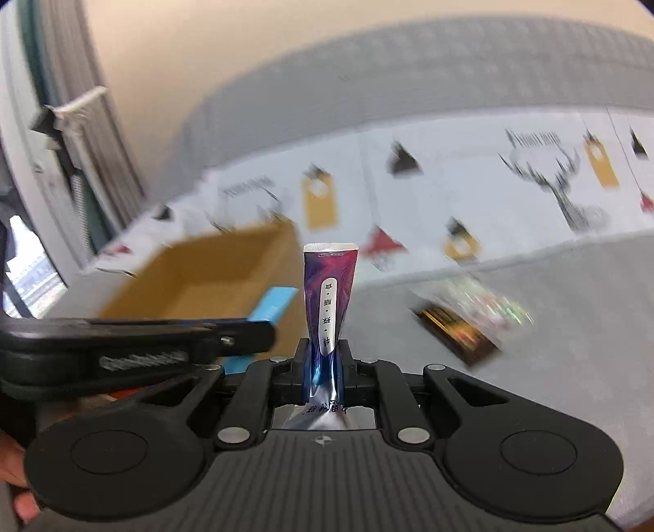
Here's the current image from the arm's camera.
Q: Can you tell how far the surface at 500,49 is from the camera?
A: 452 millimetres
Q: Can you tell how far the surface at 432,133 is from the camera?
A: 522 millimetres
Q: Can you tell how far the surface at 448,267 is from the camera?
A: 451 millimetres
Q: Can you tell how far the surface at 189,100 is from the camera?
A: 807 millimetres
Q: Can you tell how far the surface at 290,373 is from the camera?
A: 97 millimetres
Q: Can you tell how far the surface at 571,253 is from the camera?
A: 369 millimetres
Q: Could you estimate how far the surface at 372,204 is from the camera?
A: 536 millimetres
